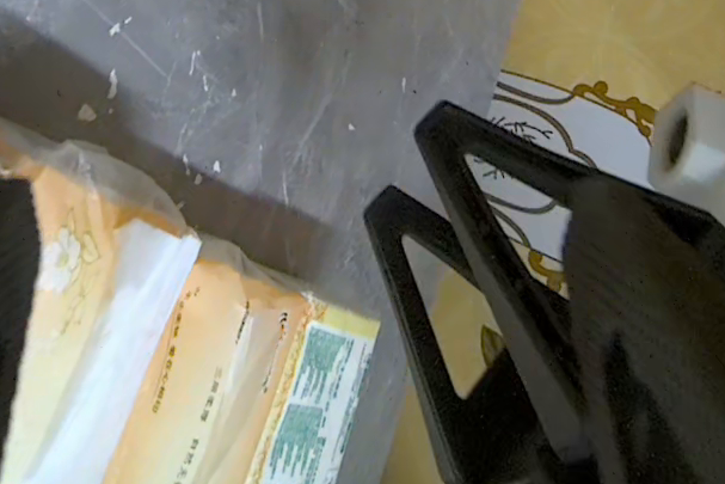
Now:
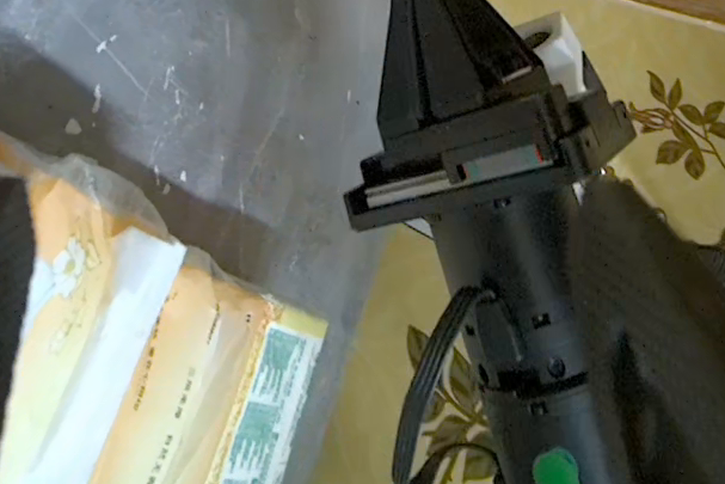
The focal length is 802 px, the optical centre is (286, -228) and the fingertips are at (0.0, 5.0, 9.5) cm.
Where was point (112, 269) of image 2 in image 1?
[115, 263]
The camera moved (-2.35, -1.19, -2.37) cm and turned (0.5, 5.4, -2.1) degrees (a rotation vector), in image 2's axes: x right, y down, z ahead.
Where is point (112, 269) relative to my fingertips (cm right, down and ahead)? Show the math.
Same point in image 1: (115, 263)
Lens distortion: small
Without the rotation = (115, 263) rotated by (-0.5, -5.4, 2.1) degrees = (14, 278)
Shift in x = 14 - 112 = -98 px
Pixels from centre = 14 - 286 = -272 px
Depth = (focal length × move right - pixels from centre × move ahead) / shift = (802 × (-2.35) - (-272) × (-2.37)) / (-98) = (-1884.7 - 644.64) / (-98) = -2529.34 / (-98) = 25.8 cm
Right of the camera ≈ -5.6 cm
Down from the camera ≈ 15.1 cm
Offset = (right, down, depth) - fingertips = (-5.6, 15.1, 25.8) - (0.0, 5.0, 9.5) = (-5.6, 10.1, 16.3) cm
Between the fingers? no
